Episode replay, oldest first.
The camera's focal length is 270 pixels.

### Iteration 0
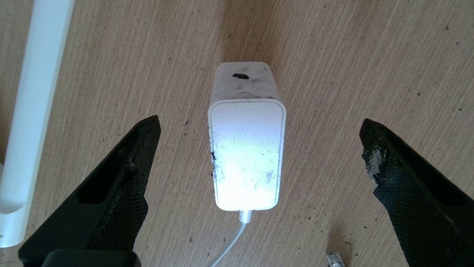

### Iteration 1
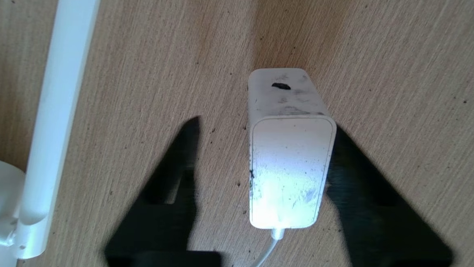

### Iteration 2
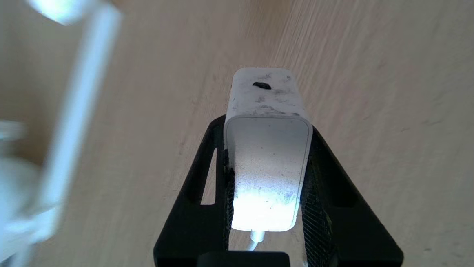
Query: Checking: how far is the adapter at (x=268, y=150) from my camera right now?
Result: 3.6 inches
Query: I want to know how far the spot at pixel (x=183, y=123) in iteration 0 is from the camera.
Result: 6.6 inches
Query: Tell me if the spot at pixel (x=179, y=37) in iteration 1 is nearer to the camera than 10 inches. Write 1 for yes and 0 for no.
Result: 1
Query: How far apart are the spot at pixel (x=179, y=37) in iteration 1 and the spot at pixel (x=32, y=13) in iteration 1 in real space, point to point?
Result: 2.8 inches
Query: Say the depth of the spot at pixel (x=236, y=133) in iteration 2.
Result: 3.5 inches
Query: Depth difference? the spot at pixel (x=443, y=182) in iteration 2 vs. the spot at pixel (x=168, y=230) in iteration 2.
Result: 5.0 inches
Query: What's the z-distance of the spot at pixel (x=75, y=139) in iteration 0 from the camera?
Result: 6.7 inches
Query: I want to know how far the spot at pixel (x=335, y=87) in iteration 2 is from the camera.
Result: 8.0 inches
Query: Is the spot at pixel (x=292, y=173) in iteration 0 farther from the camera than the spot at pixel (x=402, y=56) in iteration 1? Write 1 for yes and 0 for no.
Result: 1
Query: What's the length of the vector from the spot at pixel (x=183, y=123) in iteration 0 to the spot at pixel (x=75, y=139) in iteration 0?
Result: 2.8 inches
